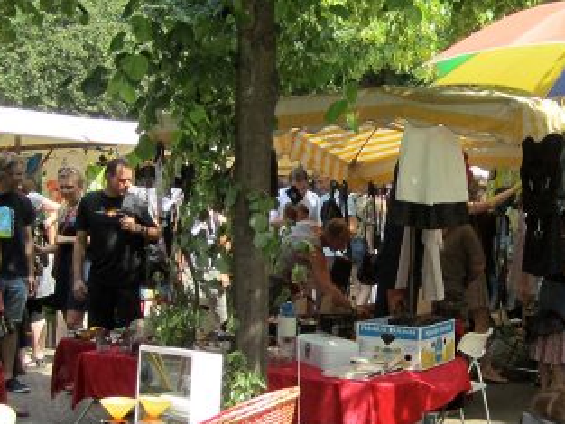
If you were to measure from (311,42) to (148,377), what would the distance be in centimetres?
217

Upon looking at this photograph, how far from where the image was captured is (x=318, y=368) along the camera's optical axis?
20.3 feet

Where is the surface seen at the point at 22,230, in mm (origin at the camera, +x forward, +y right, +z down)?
(8761, -2028, 145)

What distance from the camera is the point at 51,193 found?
636 inches

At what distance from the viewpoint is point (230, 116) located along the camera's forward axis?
5798 mm

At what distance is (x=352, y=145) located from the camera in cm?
1015

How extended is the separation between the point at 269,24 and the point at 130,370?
82.2 inches

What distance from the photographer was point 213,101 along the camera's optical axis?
19.0ft

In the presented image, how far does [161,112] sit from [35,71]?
3133 centimetres

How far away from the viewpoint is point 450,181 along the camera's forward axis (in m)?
7.36

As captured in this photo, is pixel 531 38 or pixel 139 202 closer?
pixel 531 38

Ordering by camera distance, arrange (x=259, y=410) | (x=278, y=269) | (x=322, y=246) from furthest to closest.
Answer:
(x=322, y=246), (x=278, y=269), (x=259, y=410)

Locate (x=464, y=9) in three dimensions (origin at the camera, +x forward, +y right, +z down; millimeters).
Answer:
(7947, 1342, -1486)

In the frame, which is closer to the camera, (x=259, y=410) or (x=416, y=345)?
(x=259, y=410)

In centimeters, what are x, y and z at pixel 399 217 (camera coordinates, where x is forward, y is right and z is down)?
(745, 81, 4)

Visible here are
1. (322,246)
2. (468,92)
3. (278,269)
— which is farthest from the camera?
(322,246)

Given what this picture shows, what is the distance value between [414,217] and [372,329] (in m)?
1.23

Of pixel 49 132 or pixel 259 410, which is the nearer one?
pixel 259 410

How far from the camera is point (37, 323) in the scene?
10906 mm

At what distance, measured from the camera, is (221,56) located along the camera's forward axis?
5.71 meters

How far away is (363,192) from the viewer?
565 inches

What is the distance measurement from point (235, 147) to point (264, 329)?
0.97 meters

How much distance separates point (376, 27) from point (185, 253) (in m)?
9.57
